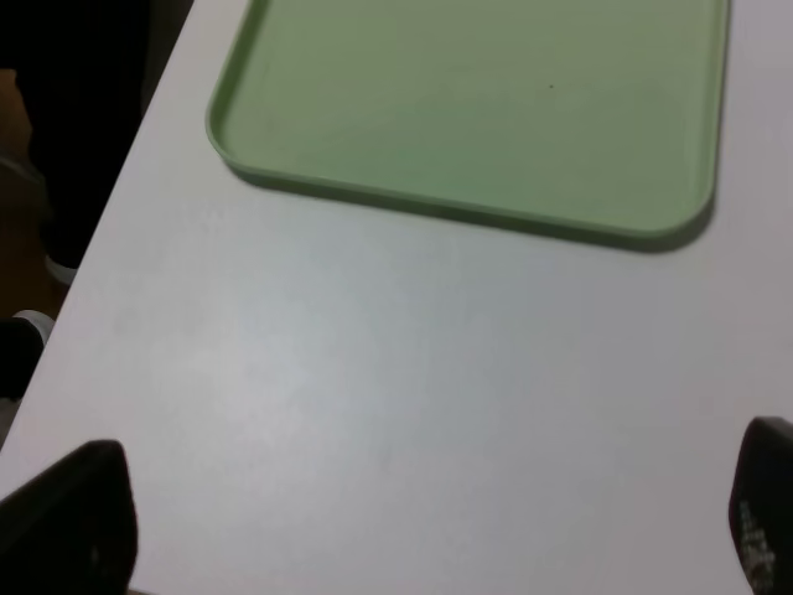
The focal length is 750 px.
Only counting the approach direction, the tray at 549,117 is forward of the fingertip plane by 302 mm.
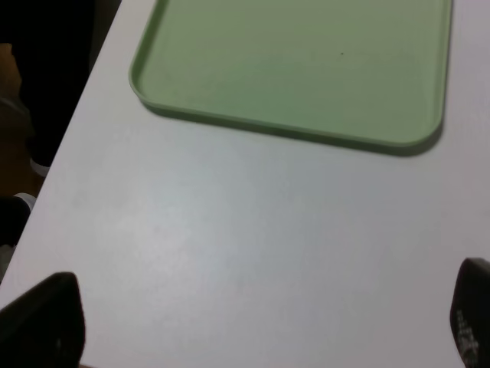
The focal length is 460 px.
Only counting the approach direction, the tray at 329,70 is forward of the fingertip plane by 304 mm.
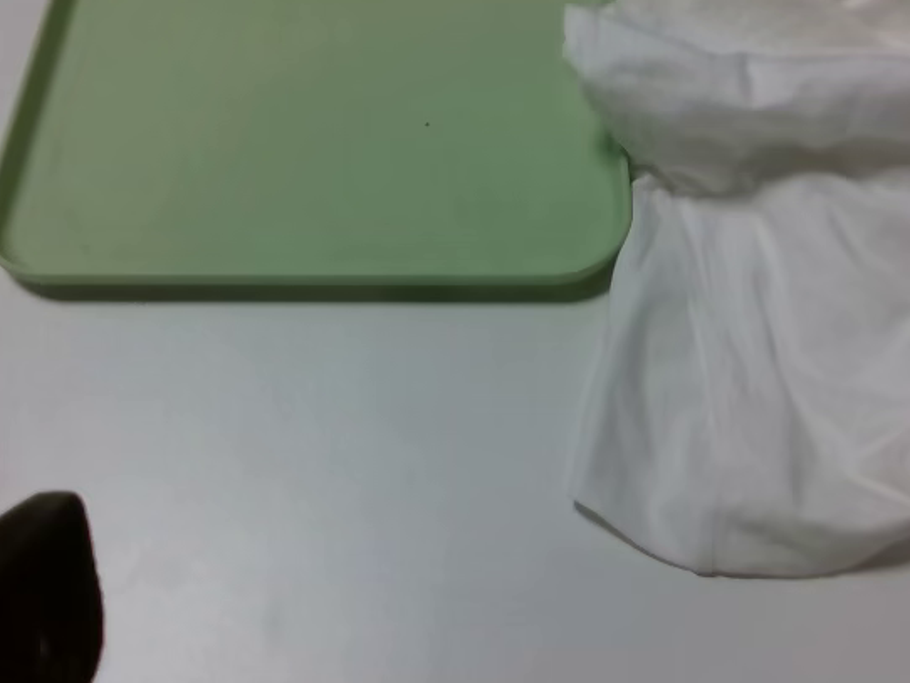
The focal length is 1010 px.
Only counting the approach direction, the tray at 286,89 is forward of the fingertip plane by 353 mm.
